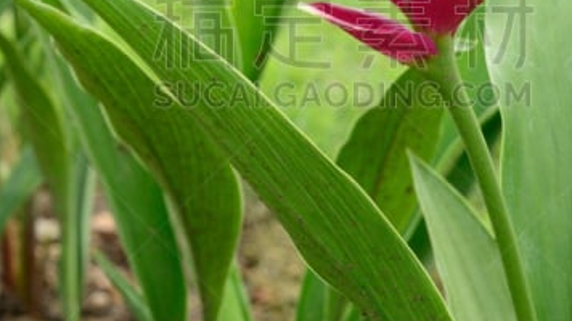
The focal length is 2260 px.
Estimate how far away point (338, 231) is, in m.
0.741
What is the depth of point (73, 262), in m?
1.145
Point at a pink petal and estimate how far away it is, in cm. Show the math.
Position in the image: (376, 32)
Opposite edges: (304, 5), (433, 55)
Size in the image = √((433 − 304)² + (55 − 5)²) = 138 px
Real size ≈ 4.3 cm
Depth = focal length × real size / size in the image = 2260 × 4.3 / 138 = 70.4 cm
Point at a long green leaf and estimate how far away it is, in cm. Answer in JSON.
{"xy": [333, 244], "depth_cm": 74.5}
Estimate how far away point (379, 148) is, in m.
0.900
